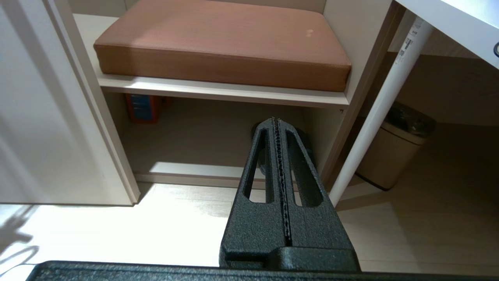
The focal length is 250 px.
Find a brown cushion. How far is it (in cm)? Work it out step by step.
Pixel: (203, 40)
Edge pixels: (104, 32), (343, 51)
Size in pixels = sqrt((343 - 104)**2 + (51 - 32)**2) = 240 px
Physical size ~ 65.6 cm
Distance from the camera = focal length * physical size / size in pixels = 250 * 65.6 / 240 = 68.3 cm
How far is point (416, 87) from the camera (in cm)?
125.2
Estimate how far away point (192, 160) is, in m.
0.973
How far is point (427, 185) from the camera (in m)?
1.038
